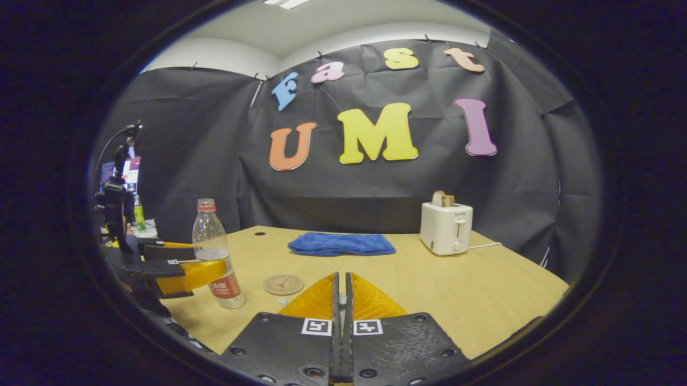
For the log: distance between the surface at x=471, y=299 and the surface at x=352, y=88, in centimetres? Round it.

around 112 centimetres

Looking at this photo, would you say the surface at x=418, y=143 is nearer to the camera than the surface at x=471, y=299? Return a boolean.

false

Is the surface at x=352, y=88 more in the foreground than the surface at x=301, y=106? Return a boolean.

true

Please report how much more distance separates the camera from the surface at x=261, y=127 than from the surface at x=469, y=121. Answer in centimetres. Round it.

around 51 centimetres

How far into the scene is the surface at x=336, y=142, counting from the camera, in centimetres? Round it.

around 81 centimetres

